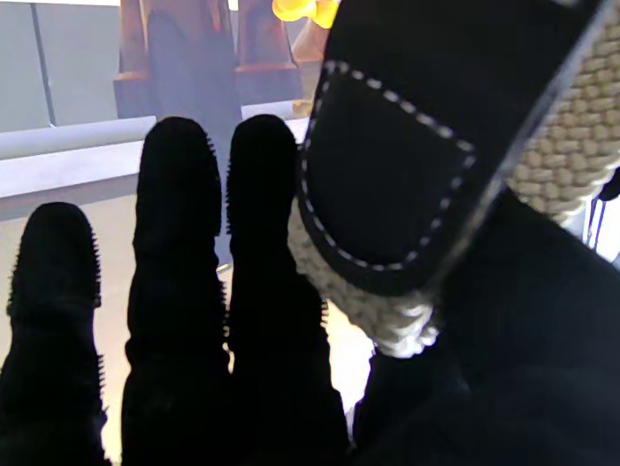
Q: Need depth of the surface at x=131, y=106 from the camera. Report lengths in mm. Tell me briefly.
A: 374 mm or so.
Q: Need depth of the surface at x=111, y=303 from the camera. Report lengths in mm. Tell me briefly.
A: 399 mm or so.
Q: Need depth of the surface at x=189, y=291 from the camera. Report lengths in mm. Tell me briefly.
A: 103 mm or so.
